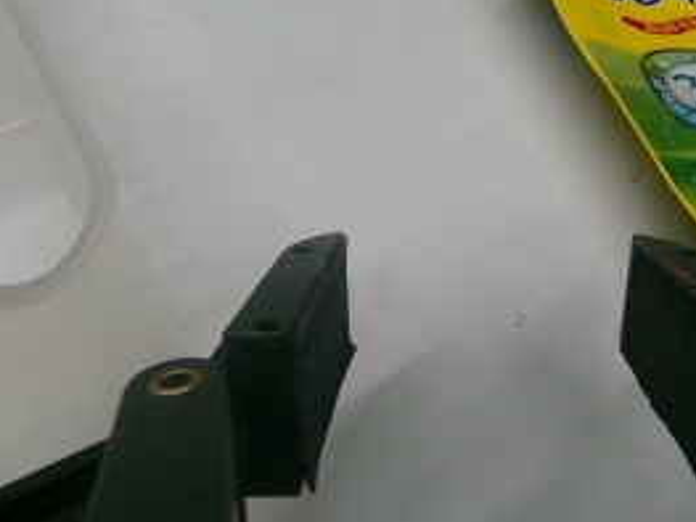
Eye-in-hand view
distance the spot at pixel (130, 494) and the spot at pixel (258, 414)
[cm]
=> About 2.3 cm apart.
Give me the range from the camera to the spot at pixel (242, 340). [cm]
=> 7.5 cm.
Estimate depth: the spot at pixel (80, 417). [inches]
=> I'd say 6.6 in.
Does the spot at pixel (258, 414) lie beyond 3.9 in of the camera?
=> No
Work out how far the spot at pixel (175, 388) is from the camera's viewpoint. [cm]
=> 7.1 cm from the camera.
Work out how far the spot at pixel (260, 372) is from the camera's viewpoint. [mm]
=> Looks like 76 mm.
